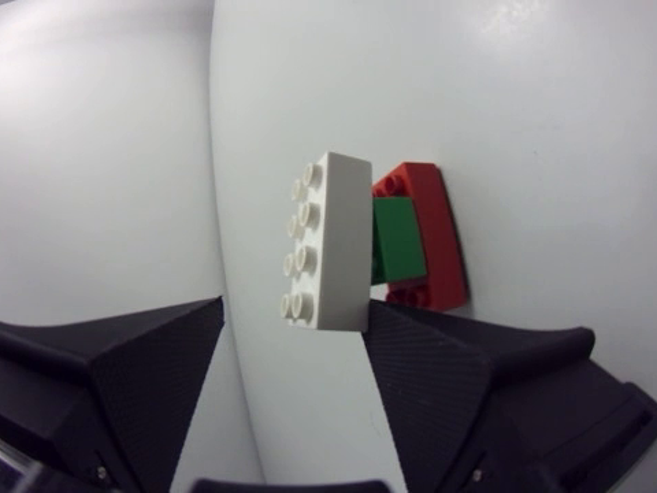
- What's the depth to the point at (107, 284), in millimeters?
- It's roughly 579 mm from the lens.
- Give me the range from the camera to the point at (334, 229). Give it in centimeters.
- 11.1 cm, roughly.
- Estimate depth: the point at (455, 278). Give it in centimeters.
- 12.5 cm from the camera.
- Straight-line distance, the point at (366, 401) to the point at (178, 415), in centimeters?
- It's about 15.5 cm.
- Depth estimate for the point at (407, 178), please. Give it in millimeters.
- I'd say 131 mm.
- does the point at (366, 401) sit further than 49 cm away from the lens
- Nope.
